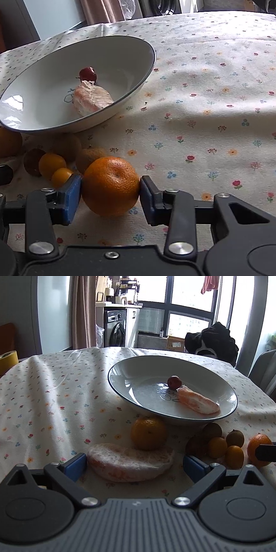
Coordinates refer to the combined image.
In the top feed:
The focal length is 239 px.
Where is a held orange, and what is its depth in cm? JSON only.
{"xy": [111, 186], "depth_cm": 12.9}
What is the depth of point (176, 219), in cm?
7.3
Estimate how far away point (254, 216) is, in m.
0.069
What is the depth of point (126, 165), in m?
0.141
